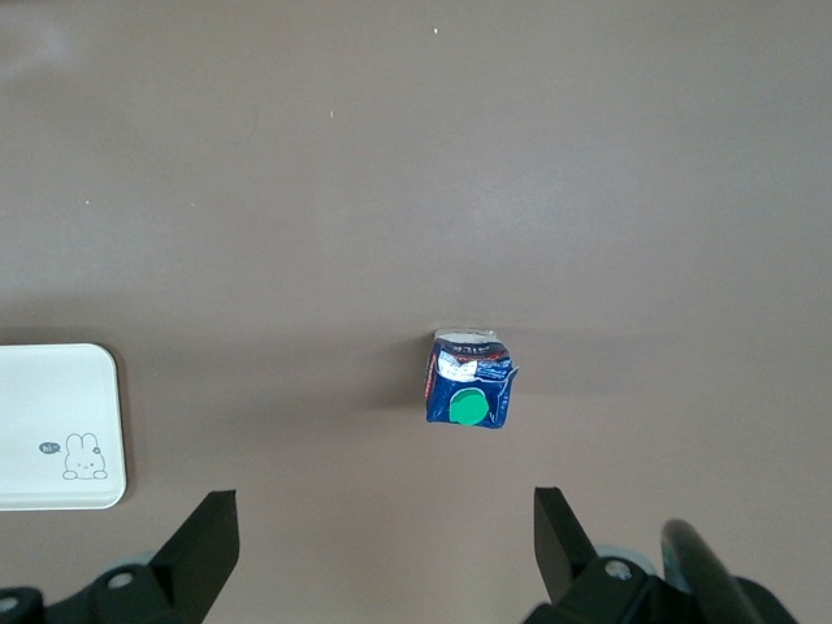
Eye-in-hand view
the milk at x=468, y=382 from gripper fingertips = 269 millimetres
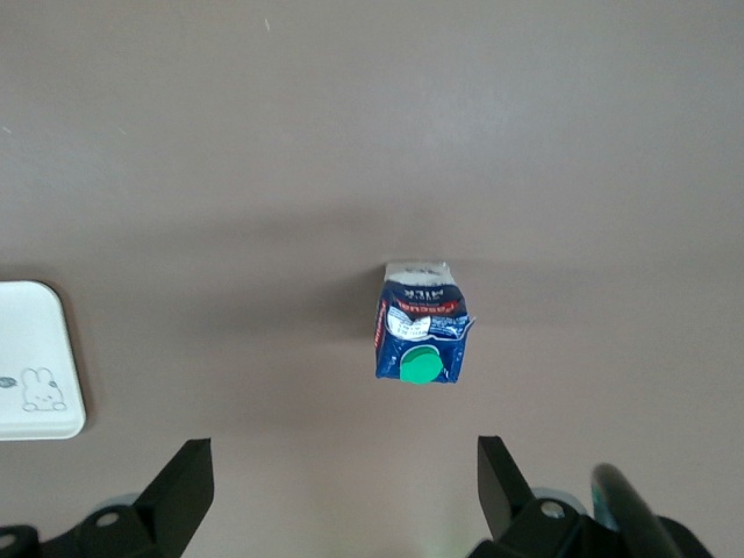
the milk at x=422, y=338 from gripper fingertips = 188 millimetres
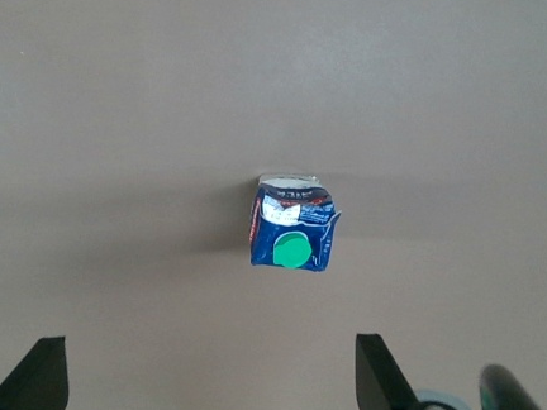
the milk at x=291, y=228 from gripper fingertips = 267 millimetres
